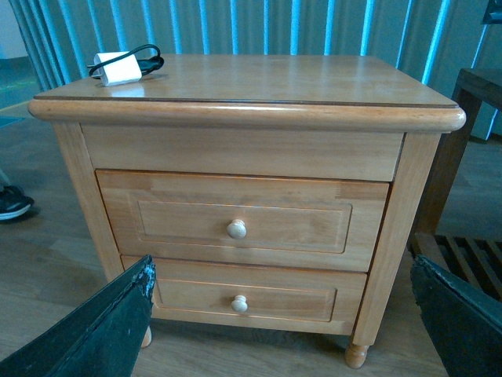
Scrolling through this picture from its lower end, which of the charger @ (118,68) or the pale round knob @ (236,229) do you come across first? the pale round knob
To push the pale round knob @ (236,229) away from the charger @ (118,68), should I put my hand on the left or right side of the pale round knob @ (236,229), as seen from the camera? left
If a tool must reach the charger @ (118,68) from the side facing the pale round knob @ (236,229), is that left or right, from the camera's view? right
